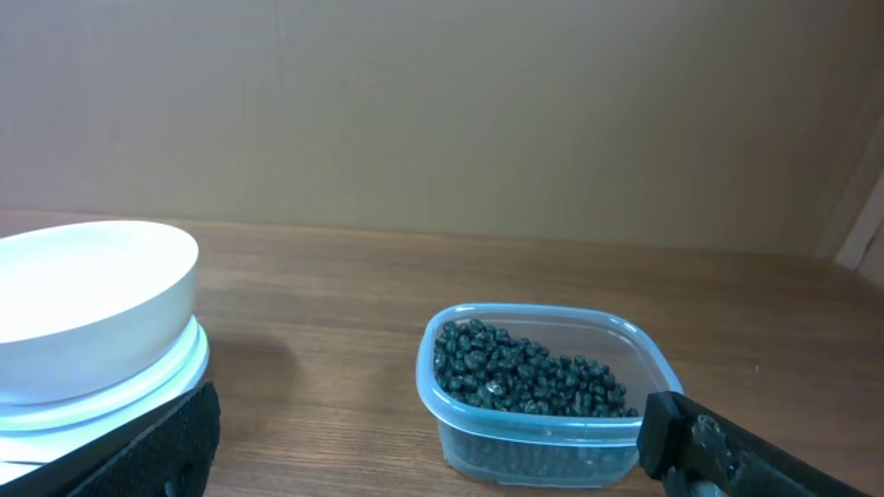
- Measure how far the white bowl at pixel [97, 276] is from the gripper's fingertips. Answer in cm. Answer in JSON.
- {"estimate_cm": 39.2}
